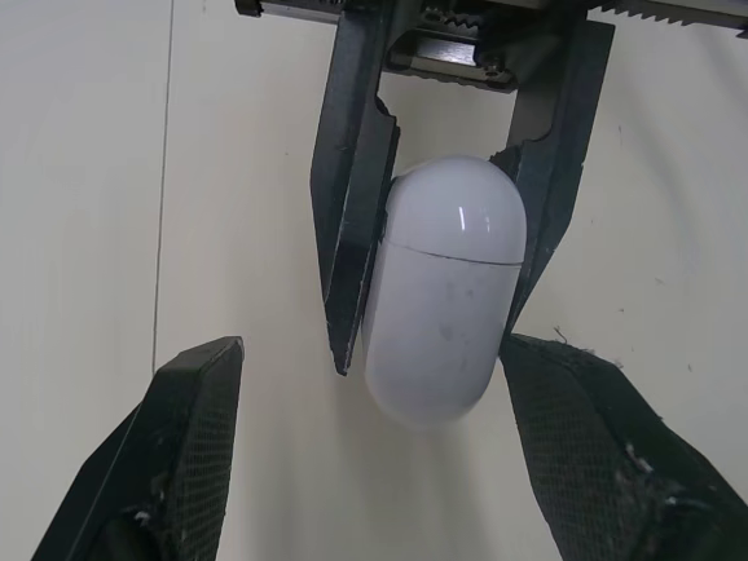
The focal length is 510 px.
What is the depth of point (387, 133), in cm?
9.1
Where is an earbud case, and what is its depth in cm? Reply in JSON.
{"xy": [444, 291], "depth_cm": 8.3}
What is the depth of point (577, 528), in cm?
7.3
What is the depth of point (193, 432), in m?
0.068
